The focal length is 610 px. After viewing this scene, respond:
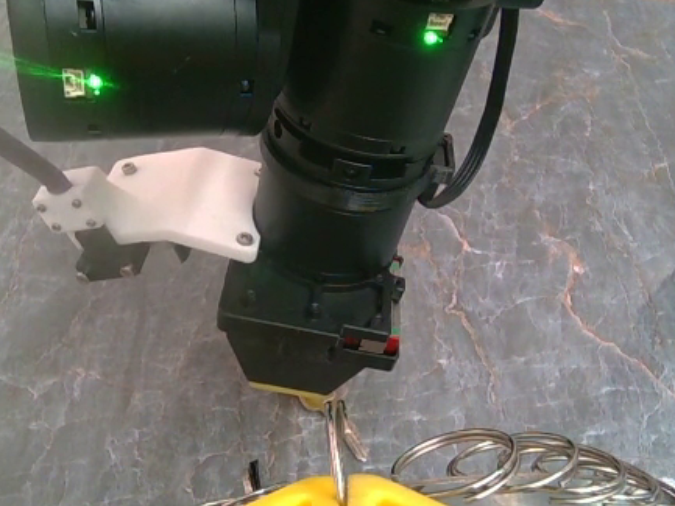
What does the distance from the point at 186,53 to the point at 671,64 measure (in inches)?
18.71

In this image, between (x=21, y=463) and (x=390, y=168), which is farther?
(x=21, y=463)

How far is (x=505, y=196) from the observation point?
0.403 m

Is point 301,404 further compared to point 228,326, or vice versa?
point 301,404

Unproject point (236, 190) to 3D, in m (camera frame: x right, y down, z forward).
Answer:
(-0.039, -0.024, 0.236)

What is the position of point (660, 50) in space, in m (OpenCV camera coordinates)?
(0.264, -0.165, 0.506)

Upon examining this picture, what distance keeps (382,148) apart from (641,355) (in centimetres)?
22.1

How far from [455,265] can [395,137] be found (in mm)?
199

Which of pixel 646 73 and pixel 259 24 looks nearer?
pixel 259 24

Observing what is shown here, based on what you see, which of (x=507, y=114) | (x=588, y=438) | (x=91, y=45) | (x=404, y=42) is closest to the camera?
(x=91, y=45)

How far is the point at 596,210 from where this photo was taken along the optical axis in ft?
1.287

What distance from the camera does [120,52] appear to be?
0.134 meters

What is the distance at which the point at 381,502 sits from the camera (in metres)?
0.081

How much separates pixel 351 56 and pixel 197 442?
0.696ft

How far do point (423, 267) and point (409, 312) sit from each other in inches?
1.35

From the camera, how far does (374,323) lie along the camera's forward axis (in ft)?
0.707

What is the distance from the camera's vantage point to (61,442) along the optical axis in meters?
0.301

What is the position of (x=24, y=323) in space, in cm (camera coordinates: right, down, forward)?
(-18.1, 4.0, 34.9)

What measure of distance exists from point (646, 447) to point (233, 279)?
0.217 meters

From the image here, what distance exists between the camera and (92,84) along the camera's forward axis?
5.37 inches

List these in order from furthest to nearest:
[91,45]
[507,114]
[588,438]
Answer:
[507,114]
[588,438]
[91,45]

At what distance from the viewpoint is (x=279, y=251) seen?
220mm

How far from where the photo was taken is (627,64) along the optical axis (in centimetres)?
49.5
